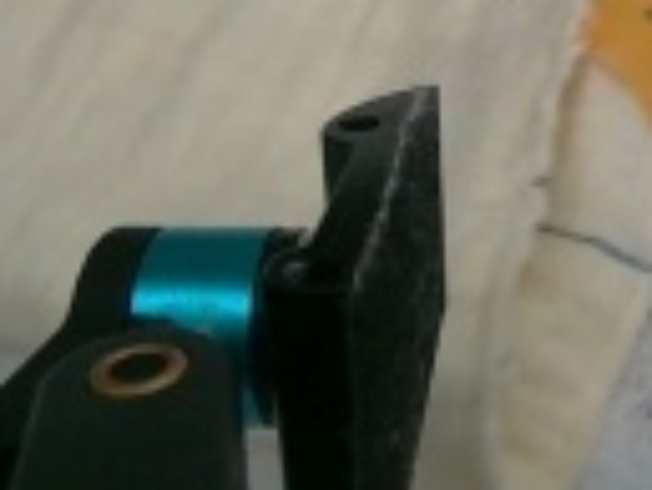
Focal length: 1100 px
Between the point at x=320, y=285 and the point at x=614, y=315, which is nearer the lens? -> The point at x=320, y=285
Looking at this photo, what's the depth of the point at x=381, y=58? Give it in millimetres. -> 195 millimeters
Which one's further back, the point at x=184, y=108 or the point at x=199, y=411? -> The point at x=184, y=108
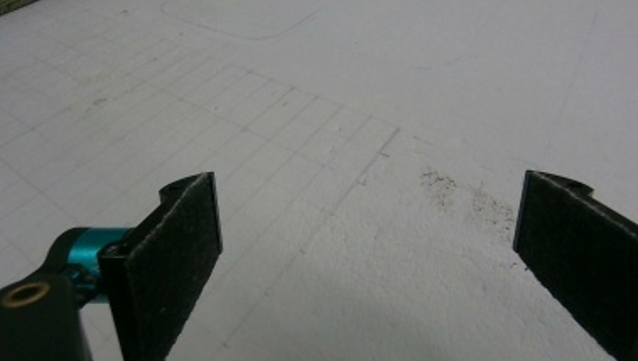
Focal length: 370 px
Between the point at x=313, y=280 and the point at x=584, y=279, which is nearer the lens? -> The point at x=584, y=279
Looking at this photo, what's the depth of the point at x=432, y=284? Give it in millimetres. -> 148 millimeters
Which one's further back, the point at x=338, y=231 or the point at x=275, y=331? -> The point at x=338, y=231
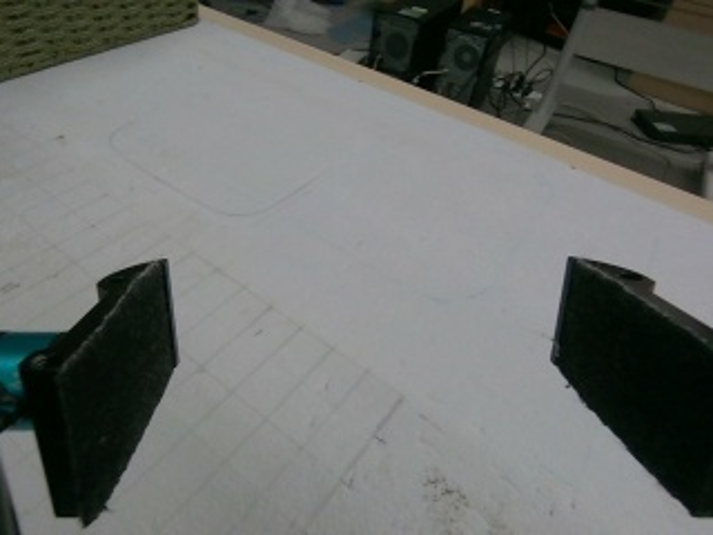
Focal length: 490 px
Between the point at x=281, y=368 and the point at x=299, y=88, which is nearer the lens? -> The point at x=281, y=368
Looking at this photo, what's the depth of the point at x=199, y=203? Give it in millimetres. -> 293 millimeters
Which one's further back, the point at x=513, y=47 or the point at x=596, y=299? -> The point at x=513, y=47
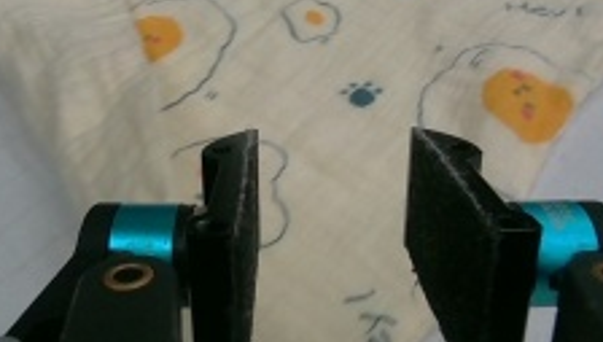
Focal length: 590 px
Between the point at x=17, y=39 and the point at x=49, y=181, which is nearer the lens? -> The point at x=49, y=181
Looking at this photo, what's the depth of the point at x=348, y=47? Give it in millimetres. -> 259 millimeters
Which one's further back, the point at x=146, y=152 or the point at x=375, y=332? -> The point at x=146, y=152
